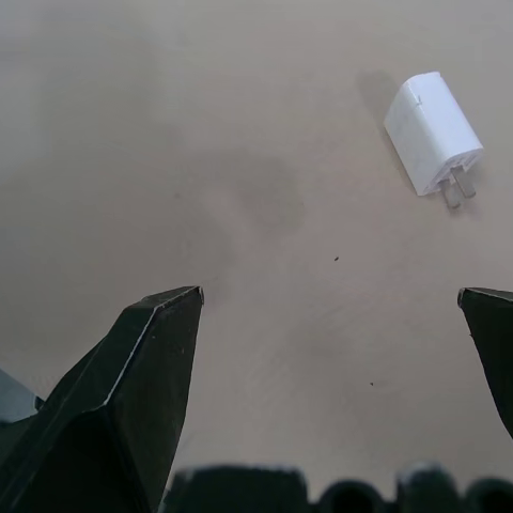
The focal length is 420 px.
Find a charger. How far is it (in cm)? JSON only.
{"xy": [432, 133], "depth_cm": 17.4}
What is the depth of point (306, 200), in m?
0.191
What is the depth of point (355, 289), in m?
0.179
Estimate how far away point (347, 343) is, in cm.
16.9
